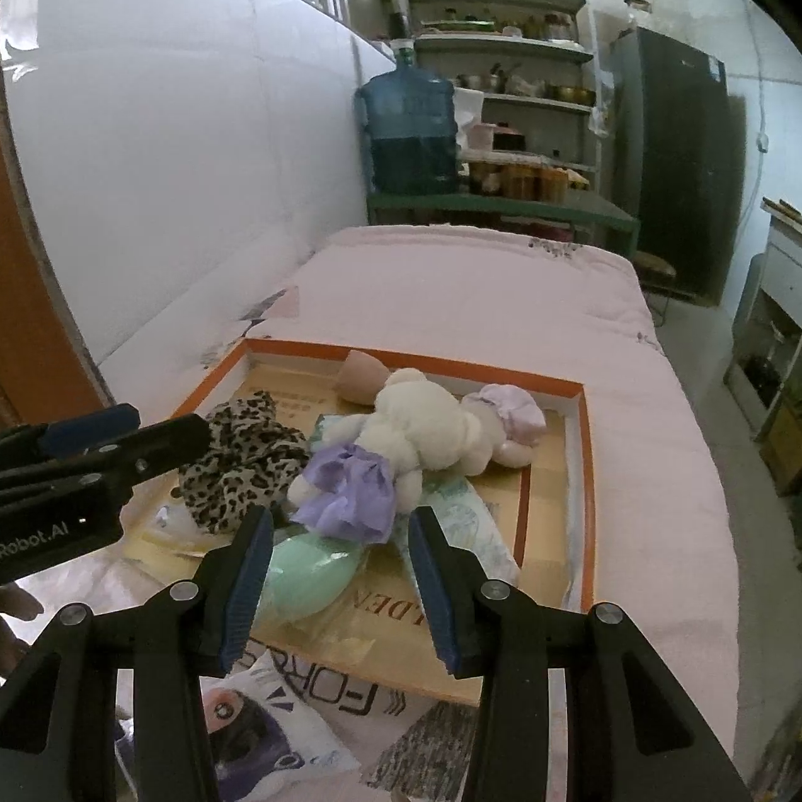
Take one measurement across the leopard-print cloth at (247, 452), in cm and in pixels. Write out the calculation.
Actual size ≈ 7.7 cm
Edge pixels: (186, 505), (281, 424)
Size in pixels = sqrt((281 - 186)^2 + (505 - 424)^2) = 125 px
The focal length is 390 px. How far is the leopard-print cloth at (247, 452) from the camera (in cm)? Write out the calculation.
Depth = focal length * actual size / size in pixels = 390 * 7.7 / 125 = 24.0 cm
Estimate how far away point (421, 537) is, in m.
0.103
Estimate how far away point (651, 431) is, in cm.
25.3
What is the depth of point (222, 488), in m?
0.224
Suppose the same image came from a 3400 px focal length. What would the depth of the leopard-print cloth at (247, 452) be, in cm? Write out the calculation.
Depth = focal length * actual size / size in pixels = 3400 * 7.7 / 125 = 209.4 cm
